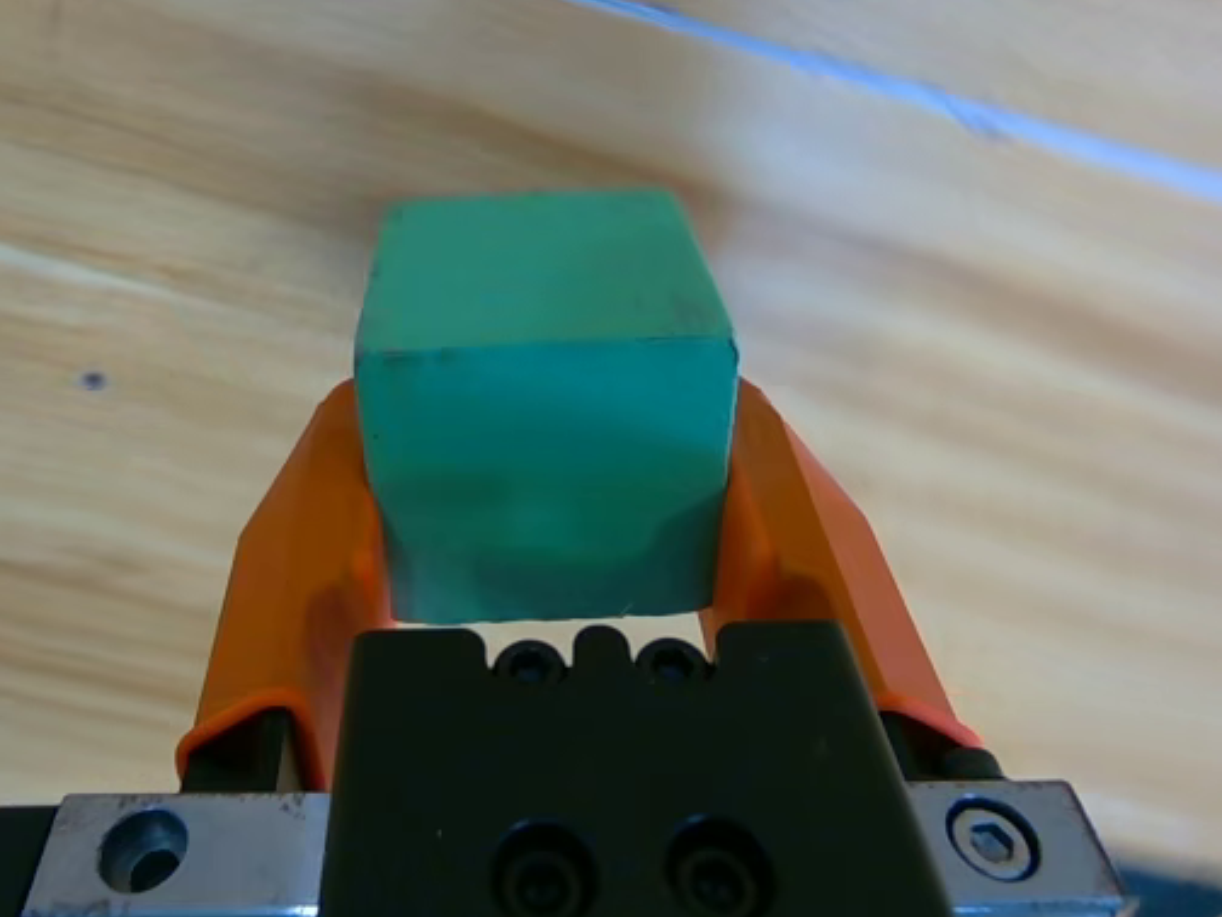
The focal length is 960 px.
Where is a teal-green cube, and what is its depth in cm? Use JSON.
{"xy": [546, 357], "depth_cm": 10.3}
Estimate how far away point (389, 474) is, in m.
0.111
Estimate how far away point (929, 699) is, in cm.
8.7
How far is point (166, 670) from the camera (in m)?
0.220
